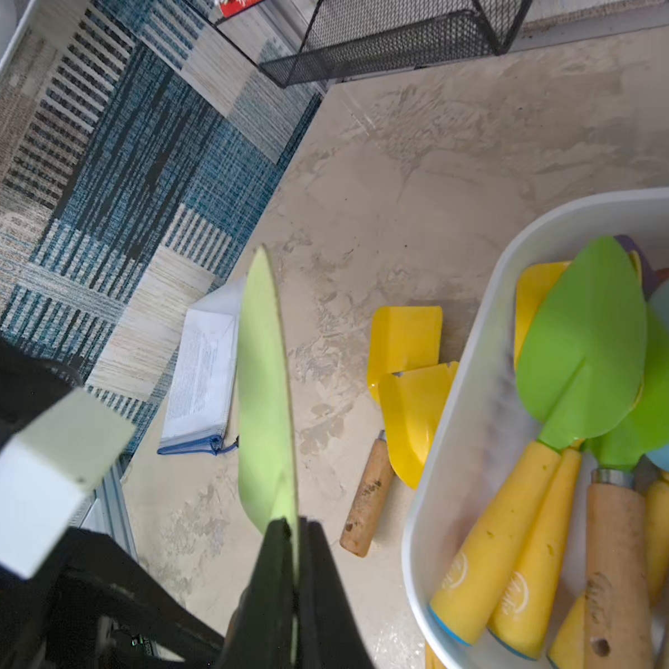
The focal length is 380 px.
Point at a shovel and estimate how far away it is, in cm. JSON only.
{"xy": [584, 347], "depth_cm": 20.7}
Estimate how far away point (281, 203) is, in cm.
57.9
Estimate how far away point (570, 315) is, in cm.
21.6
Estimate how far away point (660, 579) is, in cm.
17.2
